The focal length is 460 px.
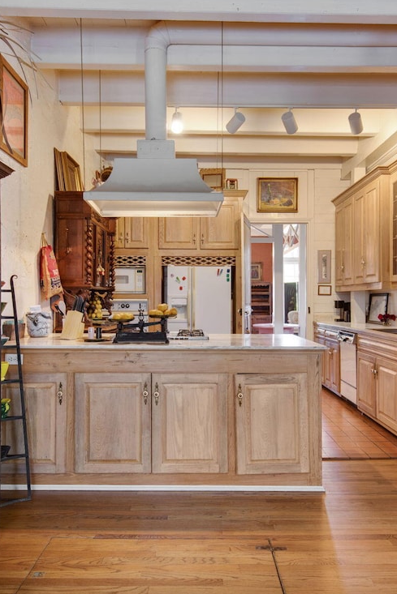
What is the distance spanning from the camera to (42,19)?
12.0 feet

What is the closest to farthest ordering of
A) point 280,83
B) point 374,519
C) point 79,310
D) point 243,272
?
1. point 374,519
2. point 79,310
3. point 280,83
4. point 243,272

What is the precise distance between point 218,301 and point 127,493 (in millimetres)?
3241

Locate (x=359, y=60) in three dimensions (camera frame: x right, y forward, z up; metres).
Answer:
(1.36, 3.89, 2.00)

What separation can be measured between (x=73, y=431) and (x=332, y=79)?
4.12 metres

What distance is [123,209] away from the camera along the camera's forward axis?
3696mm

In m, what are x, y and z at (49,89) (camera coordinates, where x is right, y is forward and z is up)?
(-1.37, 4.28, 1.91)

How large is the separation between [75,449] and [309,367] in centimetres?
159

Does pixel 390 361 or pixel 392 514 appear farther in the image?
pixel 390 361

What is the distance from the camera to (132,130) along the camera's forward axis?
5.45 meters

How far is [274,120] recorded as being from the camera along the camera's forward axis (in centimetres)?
558

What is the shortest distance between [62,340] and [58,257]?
129 cm

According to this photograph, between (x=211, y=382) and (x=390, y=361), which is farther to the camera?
(x=390, y=361)

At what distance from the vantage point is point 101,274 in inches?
195

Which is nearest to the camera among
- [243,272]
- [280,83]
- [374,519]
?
[374,519]

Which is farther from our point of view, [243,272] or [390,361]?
[243,272]

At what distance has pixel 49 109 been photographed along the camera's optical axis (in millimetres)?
4272

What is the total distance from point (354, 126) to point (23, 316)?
12.1 feet

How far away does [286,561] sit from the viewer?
84.9 inches

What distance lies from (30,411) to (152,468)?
34.1 inches

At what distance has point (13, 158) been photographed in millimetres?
3292

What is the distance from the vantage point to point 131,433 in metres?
2.97

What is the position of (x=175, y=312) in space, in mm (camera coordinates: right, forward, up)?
(-172, 3540, -118)
